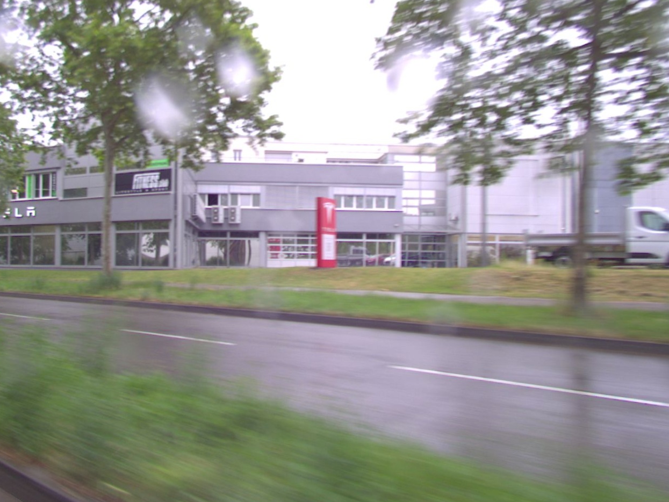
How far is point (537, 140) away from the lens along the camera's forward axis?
13585 millimetres

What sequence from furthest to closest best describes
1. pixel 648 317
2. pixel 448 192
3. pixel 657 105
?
pixel 448 192 → pixel 657 105 → pixel 648 317

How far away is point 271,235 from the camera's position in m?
42.9

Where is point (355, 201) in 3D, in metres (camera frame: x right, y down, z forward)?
(1.64, -3.87, 43.84)

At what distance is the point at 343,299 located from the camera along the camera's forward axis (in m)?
13.9

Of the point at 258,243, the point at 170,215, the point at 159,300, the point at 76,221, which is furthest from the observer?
the point at 258,243

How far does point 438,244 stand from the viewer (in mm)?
47699

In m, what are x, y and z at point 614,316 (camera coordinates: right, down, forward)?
(5.03, 1.16, 10.46)

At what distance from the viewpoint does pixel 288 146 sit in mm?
45523

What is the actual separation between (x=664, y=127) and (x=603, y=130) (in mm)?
1133

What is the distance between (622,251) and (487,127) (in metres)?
10.2

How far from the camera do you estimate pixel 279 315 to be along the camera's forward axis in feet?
40.0

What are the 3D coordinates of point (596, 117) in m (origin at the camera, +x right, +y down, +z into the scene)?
(5.74, -2.88, 12.71)

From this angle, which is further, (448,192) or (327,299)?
(448,192)

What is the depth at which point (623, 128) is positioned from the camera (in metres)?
12.9

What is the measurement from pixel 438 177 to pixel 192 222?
2293cm

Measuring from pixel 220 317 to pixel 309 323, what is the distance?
2.64 metres

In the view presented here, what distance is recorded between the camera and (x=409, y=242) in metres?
56.0

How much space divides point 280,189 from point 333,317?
32.1m

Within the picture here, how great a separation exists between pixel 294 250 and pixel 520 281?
2720 cm

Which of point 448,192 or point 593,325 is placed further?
point 448,192

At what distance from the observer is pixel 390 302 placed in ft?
41.9

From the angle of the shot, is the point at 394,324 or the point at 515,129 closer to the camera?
the point at 394,324
